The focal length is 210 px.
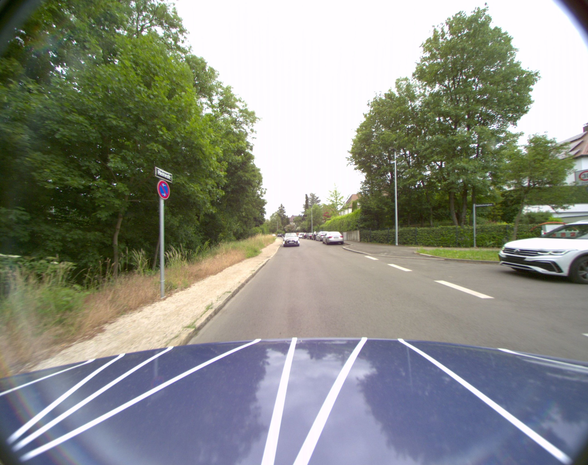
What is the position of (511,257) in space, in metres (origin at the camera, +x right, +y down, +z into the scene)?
(6.59, 0.68, 6.30)

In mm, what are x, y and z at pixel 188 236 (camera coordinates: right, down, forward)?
(-6863, 87, 13278)

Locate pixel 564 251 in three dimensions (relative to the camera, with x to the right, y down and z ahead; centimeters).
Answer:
(698, 42, 535)

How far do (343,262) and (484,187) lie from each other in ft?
42.2

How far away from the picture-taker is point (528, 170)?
885 cm

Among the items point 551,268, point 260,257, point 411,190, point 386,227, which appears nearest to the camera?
point 551,268

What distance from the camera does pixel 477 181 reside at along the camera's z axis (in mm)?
15183

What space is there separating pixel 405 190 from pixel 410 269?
1301 centimetres

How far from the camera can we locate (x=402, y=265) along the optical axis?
919 cm

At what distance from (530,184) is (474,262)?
4.39 metres

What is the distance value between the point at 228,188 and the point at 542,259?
19966 mm

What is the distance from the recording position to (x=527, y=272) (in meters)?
5.77

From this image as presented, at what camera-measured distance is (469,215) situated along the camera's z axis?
2233 centimetres

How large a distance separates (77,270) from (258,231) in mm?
24610

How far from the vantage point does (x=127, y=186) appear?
25.6ft

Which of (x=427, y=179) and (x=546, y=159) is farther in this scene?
(x=427, y=179)

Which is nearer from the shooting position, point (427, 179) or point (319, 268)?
point (319, 268)

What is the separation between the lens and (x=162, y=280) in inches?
234

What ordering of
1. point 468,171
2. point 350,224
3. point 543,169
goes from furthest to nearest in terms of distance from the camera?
point 350,224 > point 468,171 > point 543,169

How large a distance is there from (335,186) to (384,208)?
35932 millimetres

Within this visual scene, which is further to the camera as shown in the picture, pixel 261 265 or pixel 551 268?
pixel 261 265

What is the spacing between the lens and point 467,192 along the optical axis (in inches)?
723

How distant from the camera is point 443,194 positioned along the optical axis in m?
20.3
